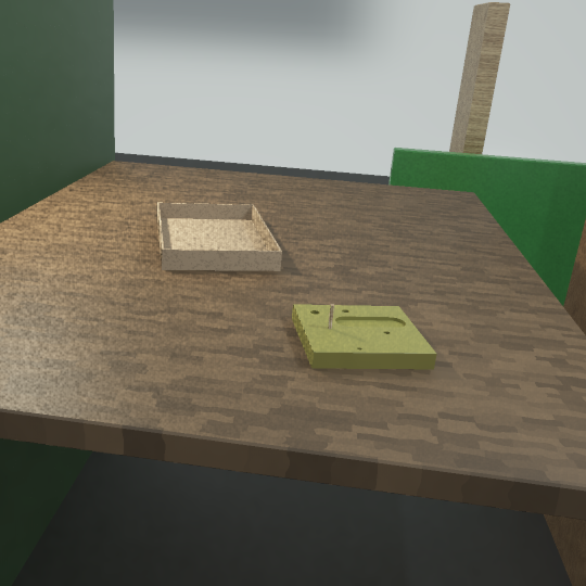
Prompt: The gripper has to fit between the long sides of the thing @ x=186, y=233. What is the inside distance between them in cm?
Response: 15.8

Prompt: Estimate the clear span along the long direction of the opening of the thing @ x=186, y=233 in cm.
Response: 24.6

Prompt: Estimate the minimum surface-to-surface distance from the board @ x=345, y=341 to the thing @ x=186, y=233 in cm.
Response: 16.1

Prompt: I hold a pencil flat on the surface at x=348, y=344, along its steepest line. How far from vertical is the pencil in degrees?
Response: 90

